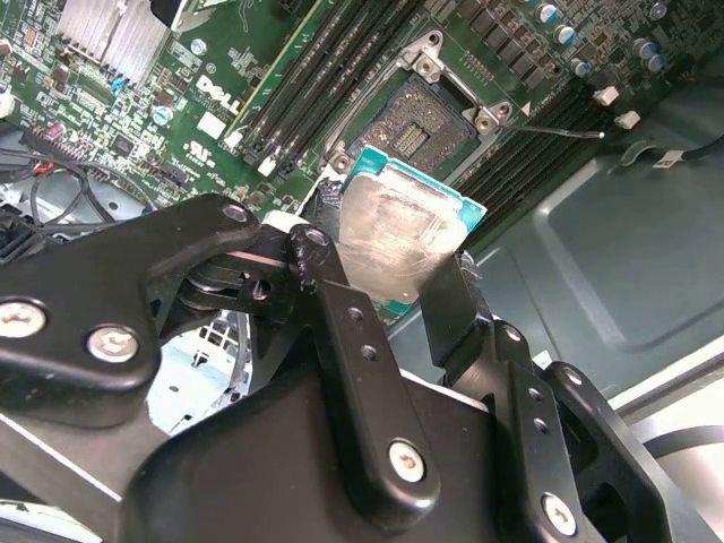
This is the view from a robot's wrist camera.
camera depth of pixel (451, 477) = 7.2 cm
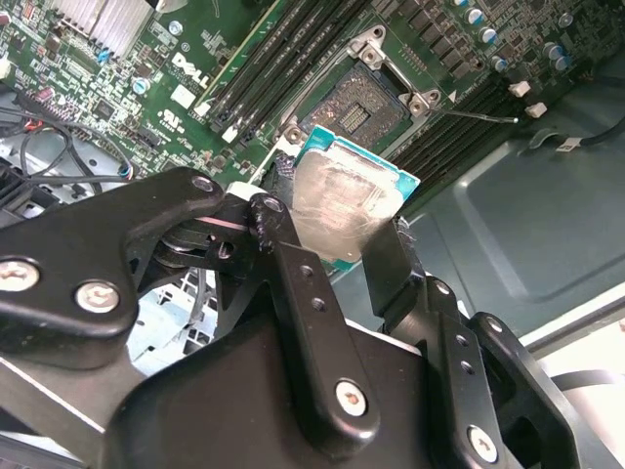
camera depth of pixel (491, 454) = 6.6 cm
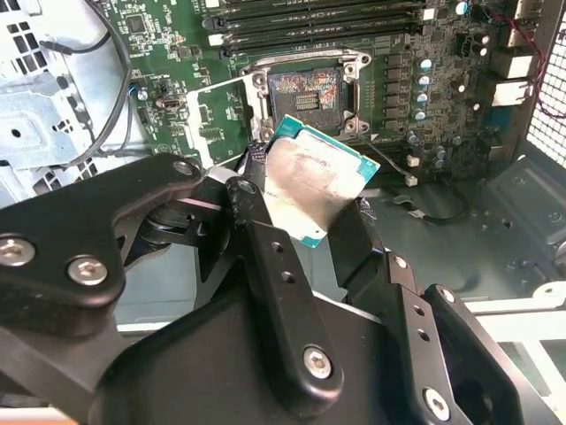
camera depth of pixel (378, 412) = 6.6 cm
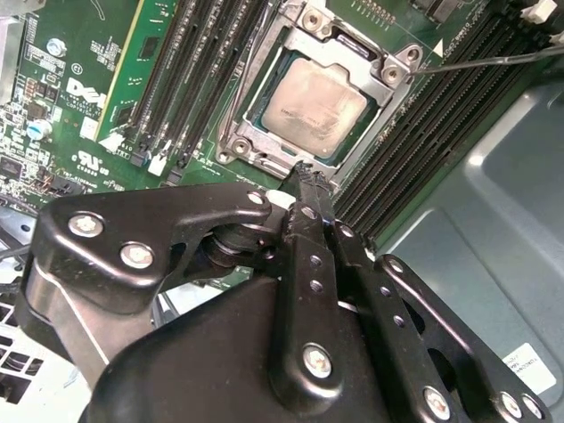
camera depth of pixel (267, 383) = 6.1 cm
